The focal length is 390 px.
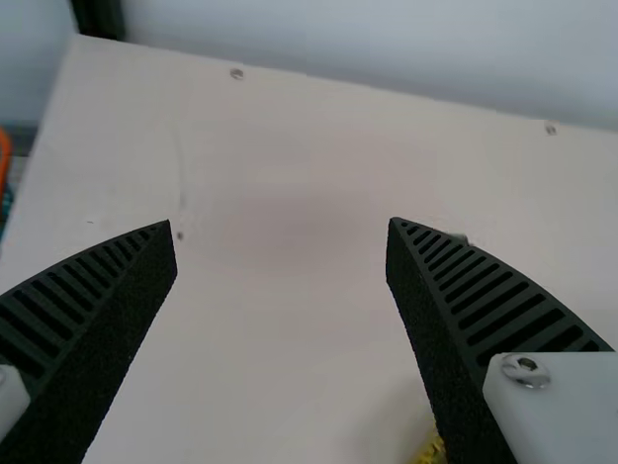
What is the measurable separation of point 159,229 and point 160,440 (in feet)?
0.685

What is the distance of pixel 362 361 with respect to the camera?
1.081 ft

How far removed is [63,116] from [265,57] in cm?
24.6

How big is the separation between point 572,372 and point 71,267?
0.113 m

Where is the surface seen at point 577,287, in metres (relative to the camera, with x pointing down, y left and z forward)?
(0.062, -0.304, 0.434)

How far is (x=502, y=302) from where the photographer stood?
0.295 ft

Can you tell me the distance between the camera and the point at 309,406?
30.3cm

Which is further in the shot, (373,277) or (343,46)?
(343,46)

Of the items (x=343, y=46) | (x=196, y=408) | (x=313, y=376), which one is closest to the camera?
(x=196, y=408)

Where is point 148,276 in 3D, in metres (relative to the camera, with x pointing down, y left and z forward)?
(0.014, 0.049, 0.117)

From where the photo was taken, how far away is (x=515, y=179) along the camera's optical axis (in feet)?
1.590

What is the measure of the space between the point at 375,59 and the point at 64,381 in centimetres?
52.2

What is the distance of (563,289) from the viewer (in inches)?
16.80

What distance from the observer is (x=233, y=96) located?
16.31 inches

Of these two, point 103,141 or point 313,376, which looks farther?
point 103,141

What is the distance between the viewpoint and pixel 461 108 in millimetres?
517

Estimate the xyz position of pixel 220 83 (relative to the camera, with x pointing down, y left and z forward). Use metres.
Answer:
(-0.162, 0.097, 0.416)

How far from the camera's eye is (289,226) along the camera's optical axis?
36.5 centimetres

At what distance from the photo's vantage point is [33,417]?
66 mm

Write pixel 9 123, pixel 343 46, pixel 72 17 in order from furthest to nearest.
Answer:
pixel 9 123 → pixel 343 46 → pixel 72 17

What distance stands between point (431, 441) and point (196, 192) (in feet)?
0.963

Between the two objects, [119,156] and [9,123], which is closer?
[119,156]

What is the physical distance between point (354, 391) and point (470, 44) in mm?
455
